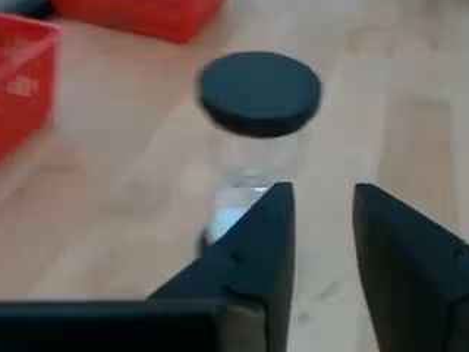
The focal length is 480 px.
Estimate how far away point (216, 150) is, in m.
0.293
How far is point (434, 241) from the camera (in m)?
0.076
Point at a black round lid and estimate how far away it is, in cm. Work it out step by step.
Position in the image: (260, 87)
Opposite edges: (200, 94), (320, 94)
Span in the image = 320 - 200 = 120 px
True span: about 4.2 cm
Depth = focal length * true span / span in the image = 480 * 4.2 / 120 = 16.8 cm
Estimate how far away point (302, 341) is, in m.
0.197
